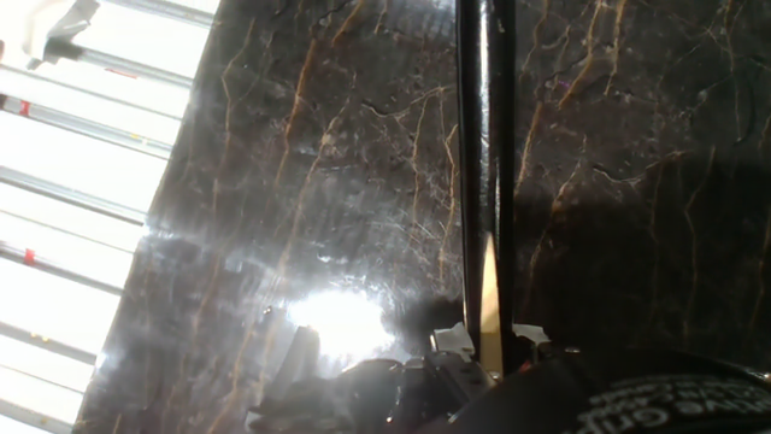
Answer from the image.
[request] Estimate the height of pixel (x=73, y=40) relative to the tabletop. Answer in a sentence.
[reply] Pixel (x=73, y=40) is 0.0 in above the tabletop.
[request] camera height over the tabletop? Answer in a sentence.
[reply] The camera is 13.0 in above the tabletop.
